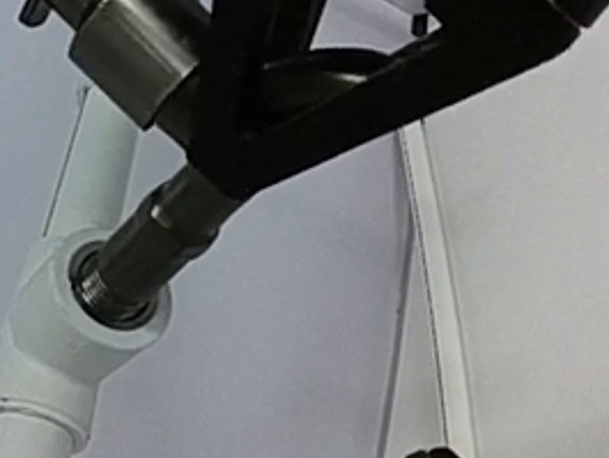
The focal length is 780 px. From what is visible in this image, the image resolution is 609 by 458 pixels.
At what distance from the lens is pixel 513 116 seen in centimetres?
72.2

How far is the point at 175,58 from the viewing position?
159mm

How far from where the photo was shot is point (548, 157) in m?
0.66

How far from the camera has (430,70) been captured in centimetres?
12.3

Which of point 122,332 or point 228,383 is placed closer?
point 122,332

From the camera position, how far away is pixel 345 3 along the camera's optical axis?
36.72 inches

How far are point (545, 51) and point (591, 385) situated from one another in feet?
1.55

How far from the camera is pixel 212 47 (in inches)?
5.62

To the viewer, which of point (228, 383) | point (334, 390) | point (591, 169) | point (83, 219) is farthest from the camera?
point (334, 390)

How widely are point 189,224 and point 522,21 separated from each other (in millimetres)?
99

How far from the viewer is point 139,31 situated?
6.24 inches

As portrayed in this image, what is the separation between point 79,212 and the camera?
9.73 inches

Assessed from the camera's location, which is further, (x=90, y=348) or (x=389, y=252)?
(x=389, y=252)

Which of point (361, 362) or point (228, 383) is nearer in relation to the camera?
point (228, 383)

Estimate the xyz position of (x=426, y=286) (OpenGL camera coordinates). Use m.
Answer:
(0.110, -0.053, -0.704)

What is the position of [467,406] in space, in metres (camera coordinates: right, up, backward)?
(0.134, -0.144, -0.622)

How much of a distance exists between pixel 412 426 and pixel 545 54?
2.000 ft

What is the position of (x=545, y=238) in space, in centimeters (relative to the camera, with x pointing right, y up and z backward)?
(19.8, -1.2, -62.6)

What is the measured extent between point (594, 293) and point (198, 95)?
475 millimetres

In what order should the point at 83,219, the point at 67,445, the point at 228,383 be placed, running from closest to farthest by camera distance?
1. the point at 67,445
2. the point at 83,219
3. the point at 228,383

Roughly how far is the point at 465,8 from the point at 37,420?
0.15m

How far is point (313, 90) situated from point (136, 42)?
41 millimetres

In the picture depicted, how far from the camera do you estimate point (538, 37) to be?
0.11 m
